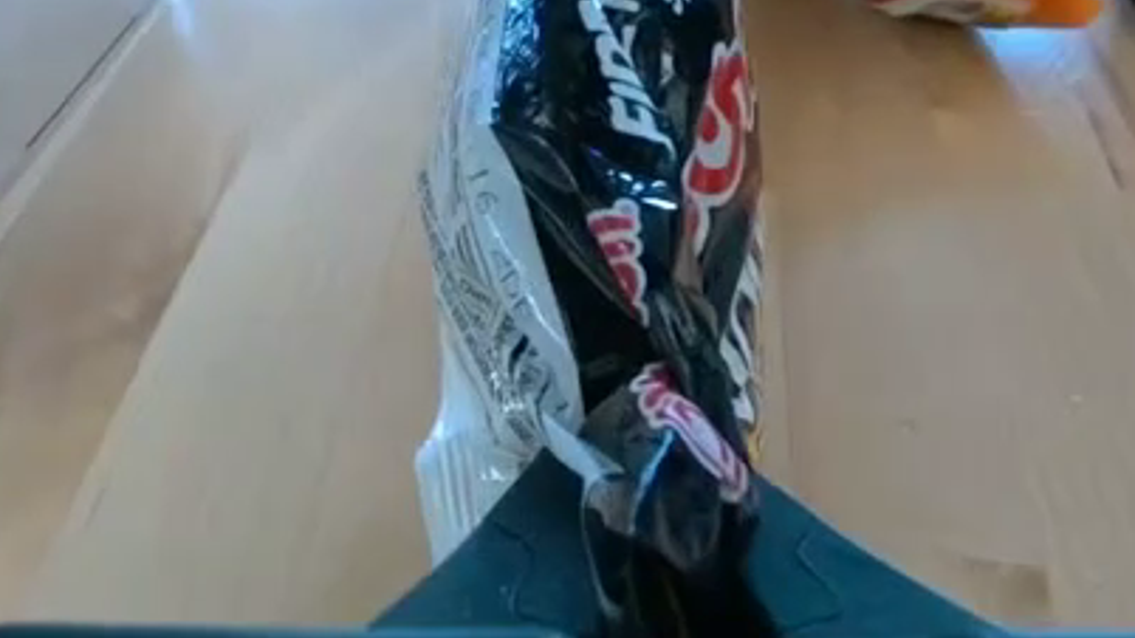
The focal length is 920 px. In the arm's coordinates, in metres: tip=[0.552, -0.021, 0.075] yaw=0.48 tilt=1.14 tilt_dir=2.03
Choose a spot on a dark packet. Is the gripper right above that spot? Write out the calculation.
Dark packet: pixel (622, 134)
Spot straight below the gripper: (615, 440)
Error right in the picture ≈ -0.002 m
Error up in the picture ≈ 0.016 m
Picture right, in the arm's axes = (cos(yaw), sin(yaw)) = (cos(0.48), sin(0.48)) = (0.887, 0.462)
Picture up, in the arm's axes = (-sin(yaw), cos(yaw)) = (-0.462, 0.887)
Move = error right * picture right + error up * picture up = -0.002 * (0.887, 0.462) + 0.016 * (-0.462, 0.887) = (-0.009, 0.013) m
Target = tip + move = (0.552, -0.021) + (-0.009, 0.013) = (0.543, -0.008) m
Distance to move = sqrt((-0.009)^2 + 0.013^2) = 0.016 m
Lined up (within 0.02 m)? 0.016 < 0.02, so yes
